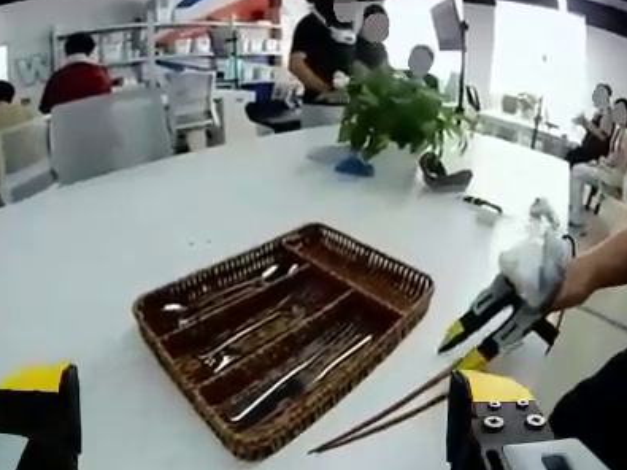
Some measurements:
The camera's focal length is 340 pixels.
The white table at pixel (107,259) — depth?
52.6 cm

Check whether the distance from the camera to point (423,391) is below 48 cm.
yep

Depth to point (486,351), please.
35.3 cm

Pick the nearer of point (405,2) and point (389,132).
point (389,132)

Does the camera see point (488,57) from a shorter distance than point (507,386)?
nope

